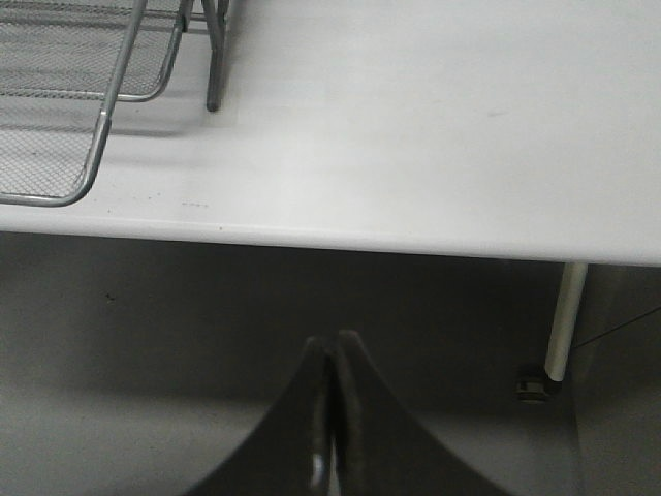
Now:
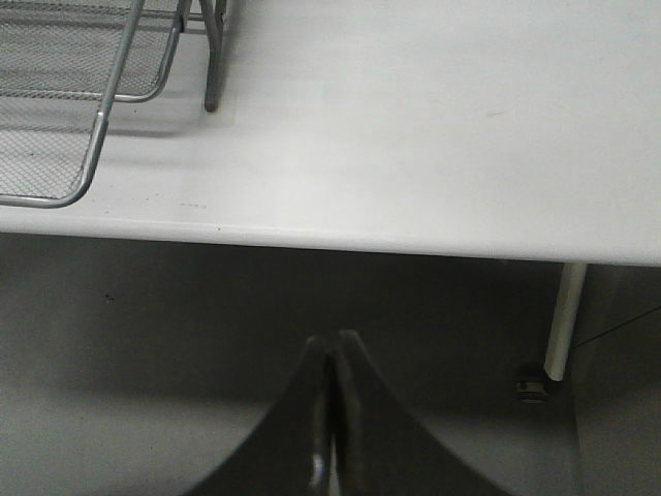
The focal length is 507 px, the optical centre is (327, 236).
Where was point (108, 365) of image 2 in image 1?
[110, 364]
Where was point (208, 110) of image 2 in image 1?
[209, 109]
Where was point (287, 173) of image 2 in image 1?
[289, 172]
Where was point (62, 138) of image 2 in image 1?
[64, 138]
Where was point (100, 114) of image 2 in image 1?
[103, 113]
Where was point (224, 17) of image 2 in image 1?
[226, 17]
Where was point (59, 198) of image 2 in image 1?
[62, 197]
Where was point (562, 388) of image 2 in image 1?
[562, 388]
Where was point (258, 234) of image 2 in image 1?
[260, 233]
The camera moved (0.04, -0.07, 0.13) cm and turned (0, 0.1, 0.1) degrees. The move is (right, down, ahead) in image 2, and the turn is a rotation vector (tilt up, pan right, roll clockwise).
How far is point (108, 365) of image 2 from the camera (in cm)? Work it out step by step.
Match in image 1: (110, 364)
Lens distortion: small
Without the rotation = (110, 364) rotated by (0, -0.1, -0.1) degrees = (109, 364)
Disparity in x = 109 − 108 = 1 px, too small to triangulate
Depth ≈ 108.0 cm
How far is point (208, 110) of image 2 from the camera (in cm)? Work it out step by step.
Match in image 1: (209, 109)
Lens distortion: small
Without the rotation = (209, 109) rotated by (0, -0.1, -0.1) degrees = (208, 109)
Disparity in y = 109 − 110 = -1 px, too small to triangulate
Depth ≈ 43.9 cm
